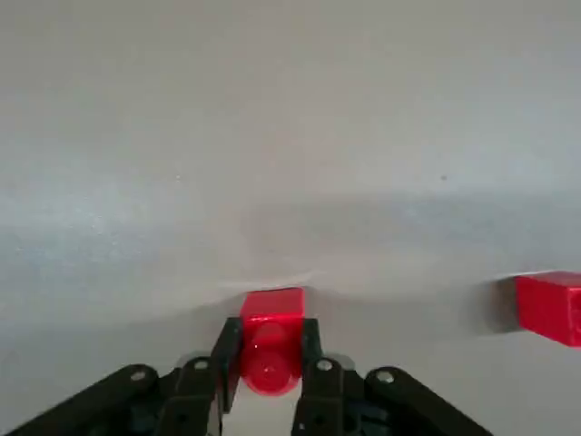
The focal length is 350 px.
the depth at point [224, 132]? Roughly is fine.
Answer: Estimated at 0.20 meters.
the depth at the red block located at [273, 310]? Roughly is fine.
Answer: Estimated at 0.16 meters.
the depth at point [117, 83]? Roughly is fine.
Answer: Estimated at 0.20 meters.
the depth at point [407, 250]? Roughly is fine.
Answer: Estimated at 0.20 meters.
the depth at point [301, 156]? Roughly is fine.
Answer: Estimated at 0.20 meters.
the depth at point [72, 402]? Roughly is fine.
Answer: Estimated at 0.09 meters.
